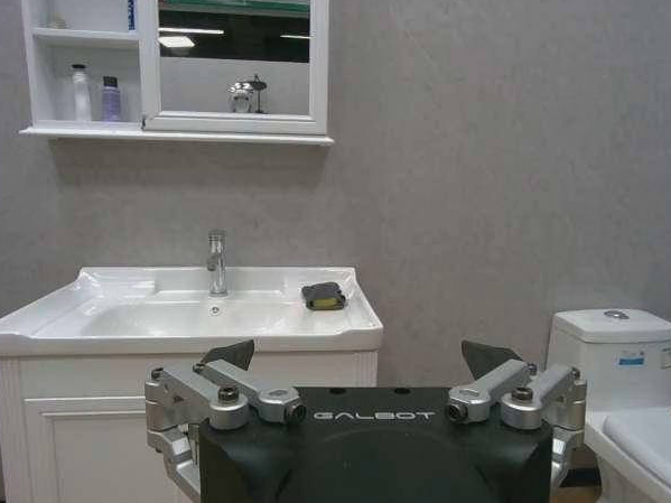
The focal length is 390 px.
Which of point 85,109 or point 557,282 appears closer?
point 85,109

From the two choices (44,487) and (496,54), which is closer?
(44,487)

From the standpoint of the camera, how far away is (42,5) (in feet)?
3.154

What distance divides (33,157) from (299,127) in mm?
745

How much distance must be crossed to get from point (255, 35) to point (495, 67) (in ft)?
2.300

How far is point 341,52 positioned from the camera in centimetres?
107.6

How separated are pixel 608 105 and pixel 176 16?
50.63 inches

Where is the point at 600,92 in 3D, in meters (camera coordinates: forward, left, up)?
(1.158, -0.824, 0.495)

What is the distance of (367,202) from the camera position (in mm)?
1173

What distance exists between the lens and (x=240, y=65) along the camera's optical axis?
100.9cm

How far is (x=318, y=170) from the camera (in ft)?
3.742

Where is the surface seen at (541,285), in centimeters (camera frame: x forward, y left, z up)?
(126.4, -68.6, -11.1)

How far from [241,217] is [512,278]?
891mm

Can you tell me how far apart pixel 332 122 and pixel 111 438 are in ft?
3.129

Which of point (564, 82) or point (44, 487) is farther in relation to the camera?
point (564, 82)

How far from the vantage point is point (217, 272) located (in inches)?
42.83

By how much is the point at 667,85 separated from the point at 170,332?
1.661 m

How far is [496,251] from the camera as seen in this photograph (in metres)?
1.236

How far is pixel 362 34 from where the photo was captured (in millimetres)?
1072

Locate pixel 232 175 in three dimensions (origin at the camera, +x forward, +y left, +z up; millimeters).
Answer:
(1118, 300, 223)

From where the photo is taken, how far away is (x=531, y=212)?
4.000ft
